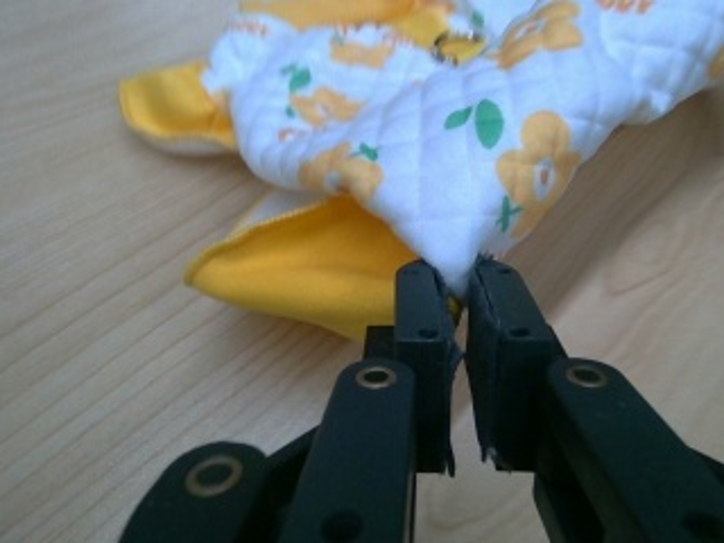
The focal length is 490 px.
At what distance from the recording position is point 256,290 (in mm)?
127

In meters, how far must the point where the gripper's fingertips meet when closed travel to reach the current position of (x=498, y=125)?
0.044

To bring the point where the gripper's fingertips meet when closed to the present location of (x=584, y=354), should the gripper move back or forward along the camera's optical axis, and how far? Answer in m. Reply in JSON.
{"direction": "forward", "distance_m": 0.044}

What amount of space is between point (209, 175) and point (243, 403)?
93 mm

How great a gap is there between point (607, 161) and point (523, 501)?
14.2cm

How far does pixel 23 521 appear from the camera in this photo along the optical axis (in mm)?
136

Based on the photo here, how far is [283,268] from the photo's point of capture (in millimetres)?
132

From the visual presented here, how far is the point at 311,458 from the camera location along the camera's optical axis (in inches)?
2.27

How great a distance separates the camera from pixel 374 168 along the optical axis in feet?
0.398

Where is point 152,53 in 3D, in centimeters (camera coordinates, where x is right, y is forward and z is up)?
(-9.6, 23.5, 10.1)

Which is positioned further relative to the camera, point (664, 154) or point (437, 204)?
point (664, 154)

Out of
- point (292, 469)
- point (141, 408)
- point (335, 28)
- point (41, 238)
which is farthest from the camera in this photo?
point (335, 28)

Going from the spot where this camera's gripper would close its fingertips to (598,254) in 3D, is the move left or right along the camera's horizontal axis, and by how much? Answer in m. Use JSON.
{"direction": "right", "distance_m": 0.069}

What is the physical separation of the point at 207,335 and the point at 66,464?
5.0 cm

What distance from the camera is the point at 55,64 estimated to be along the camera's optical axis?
231 millimetres

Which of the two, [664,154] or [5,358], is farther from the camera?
[664,154]

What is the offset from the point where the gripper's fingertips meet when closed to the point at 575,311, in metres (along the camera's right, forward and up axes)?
(0.055, 0.052, -0.006)

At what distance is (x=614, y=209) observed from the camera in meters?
0.186

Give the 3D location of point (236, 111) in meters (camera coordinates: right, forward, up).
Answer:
(-0.046, 0.187, 0.059)

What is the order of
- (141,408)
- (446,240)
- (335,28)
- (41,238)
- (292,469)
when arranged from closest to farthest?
1. (292,469)
2. (446,240)
3. (141,408)
4. (41,238)
5. (335,28)

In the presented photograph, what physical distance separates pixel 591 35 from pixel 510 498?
5.05 inches

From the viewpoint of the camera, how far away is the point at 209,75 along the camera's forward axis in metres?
0.201

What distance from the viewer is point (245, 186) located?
0.193 meters

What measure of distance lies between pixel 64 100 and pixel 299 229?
0.486 feet

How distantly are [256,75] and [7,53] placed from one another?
12.7 centimetres

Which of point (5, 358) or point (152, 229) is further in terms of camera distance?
point (152, 229)

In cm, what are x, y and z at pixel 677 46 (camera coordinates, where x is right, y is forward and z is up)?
(8.5, 12.4, 6.1)
